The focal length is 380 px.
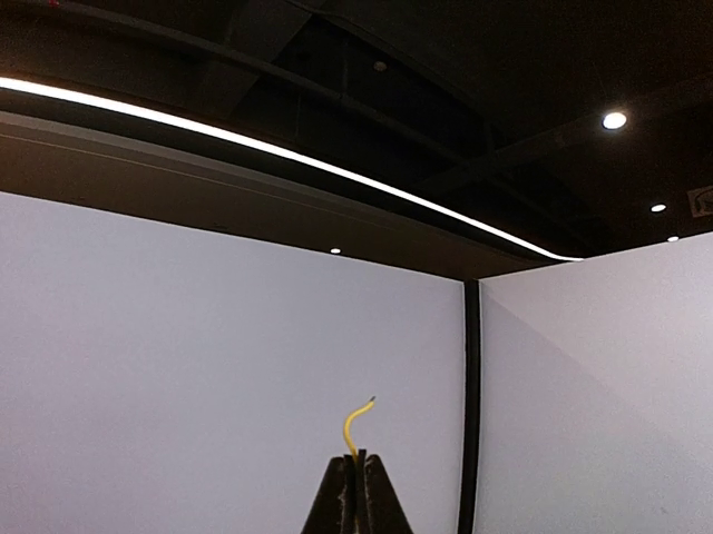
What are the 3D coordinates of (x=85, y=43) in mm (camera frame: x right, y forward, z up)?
(-1724, 1799, 1480)

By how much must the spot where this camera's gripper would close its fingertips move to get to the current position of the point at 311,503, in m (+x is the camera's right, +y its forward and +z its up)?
(-0.068, 0.518, -0.378)

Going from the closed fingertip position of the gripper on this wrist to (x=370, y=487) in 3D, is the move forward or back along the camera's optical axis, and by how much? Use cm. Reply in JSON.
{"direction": "back", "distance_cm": 1.9}

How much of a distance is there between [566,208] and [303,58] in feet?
10.474

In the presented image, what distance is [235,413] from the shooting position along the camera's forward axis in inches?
22.30

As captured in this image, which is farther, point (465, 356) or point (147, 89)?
point (147, 89)

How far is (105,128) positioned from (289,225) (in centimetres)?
182.1

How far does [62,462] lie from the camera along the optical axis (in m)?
0.388

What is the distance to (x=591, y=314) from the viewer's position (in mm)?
709

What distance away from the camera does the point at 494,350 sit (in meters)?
0.901

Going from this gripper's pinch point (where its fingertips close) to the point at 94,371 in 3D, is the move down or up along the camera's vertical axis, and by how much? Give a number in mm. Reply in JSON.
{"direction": "down", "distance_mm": 91}

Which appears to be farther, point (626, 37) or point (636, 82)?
point (636, 82)

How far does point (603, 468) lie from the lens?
0.604 m

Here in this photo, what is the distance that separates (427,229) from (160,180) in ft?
8.158

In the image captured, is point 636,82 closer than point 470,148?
Yes

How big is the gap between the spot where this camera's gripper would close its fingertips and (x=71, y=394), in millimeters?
522

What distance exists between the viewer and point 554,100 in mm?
2367

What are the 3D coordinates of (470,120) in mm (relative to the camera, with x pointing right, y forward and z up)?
(1044, 2958, 1251)

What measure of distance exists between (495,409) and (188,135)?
96.55 inches

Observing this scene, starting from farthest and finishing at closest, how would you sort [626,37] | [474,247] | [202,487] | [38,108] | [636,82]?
[474,247]
[636,82]
[38,108]
[626,37]
[202,487]

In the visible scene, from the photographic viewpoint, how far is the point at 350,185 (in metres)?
3.265

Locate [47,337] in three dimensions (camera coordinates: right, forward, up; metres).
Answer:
(-0.416, 0.412, -0.096)

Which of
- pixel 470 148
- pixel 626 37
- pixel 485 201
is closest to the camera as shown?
pixel 626 37

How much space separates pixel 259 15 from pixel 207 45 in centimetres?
32.3

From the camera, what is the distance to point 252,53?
182.0 cm

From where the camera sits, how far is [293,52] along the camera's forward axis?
2.281 m

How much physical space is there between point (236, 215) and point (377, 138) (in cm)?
137.7
